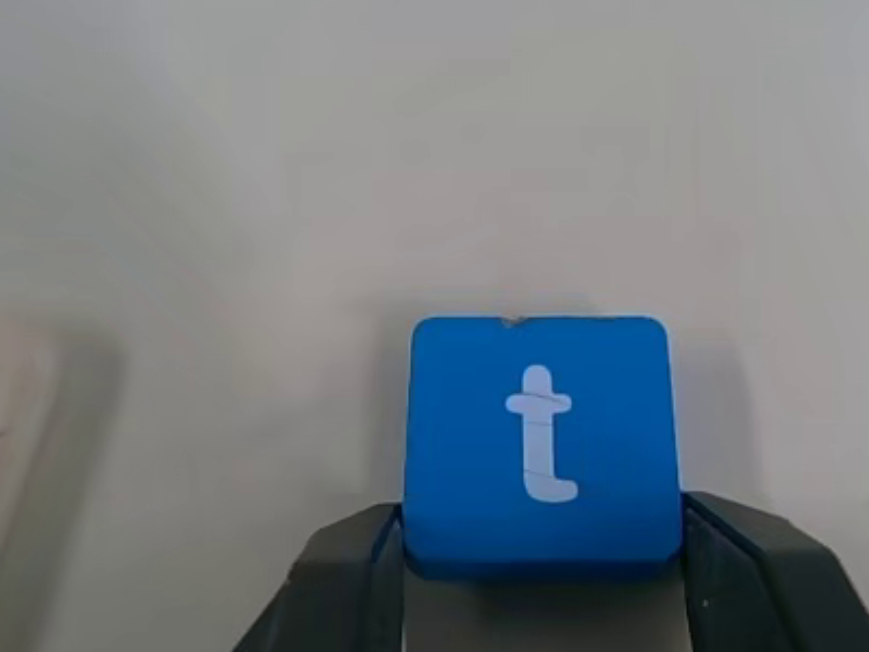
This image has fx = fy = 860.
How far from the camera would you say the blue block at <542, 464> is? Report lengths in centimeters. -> 9.7 cm
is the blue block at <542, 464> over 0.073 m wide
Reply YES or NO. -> NO
